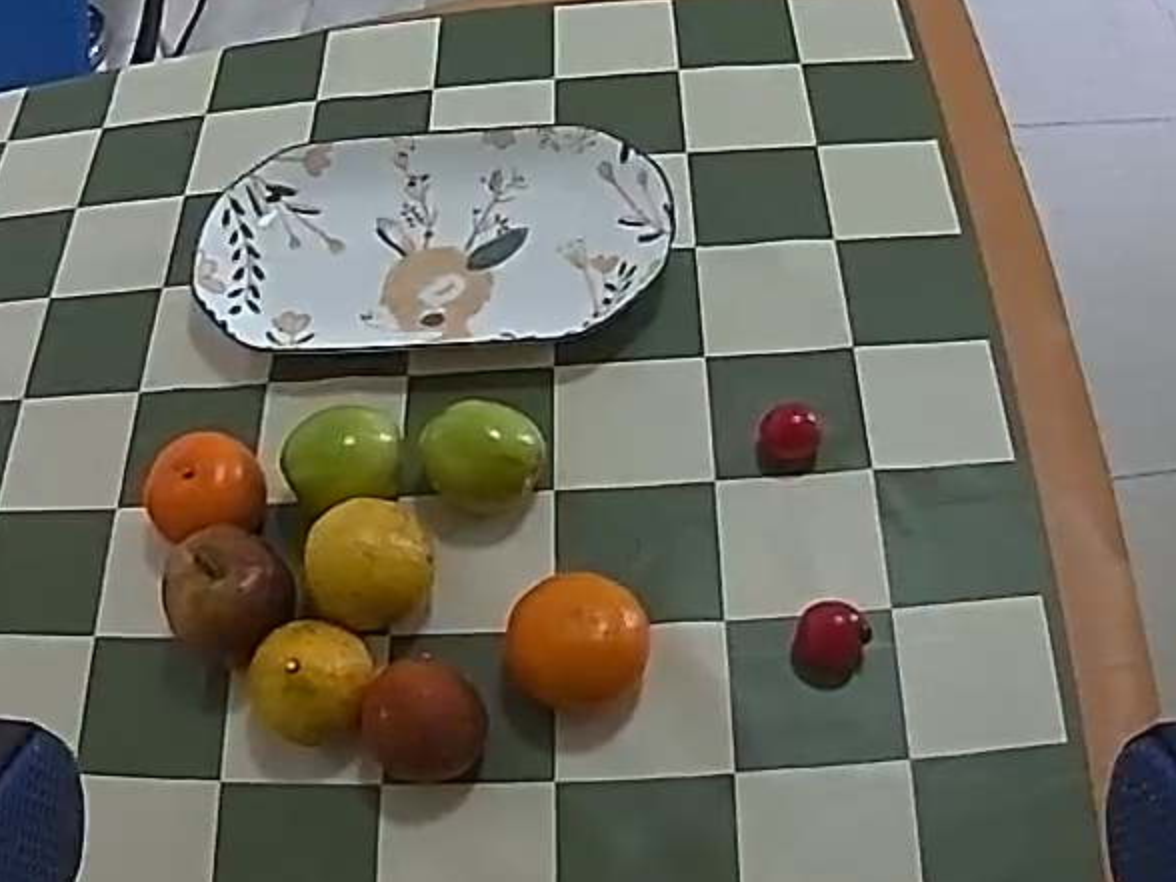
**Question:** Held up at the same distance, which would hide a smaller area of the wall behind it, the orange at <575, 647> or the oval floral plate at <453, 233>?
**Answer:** the orange

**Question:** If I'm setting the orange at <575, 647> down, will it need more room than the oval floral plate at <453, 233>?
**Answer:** no

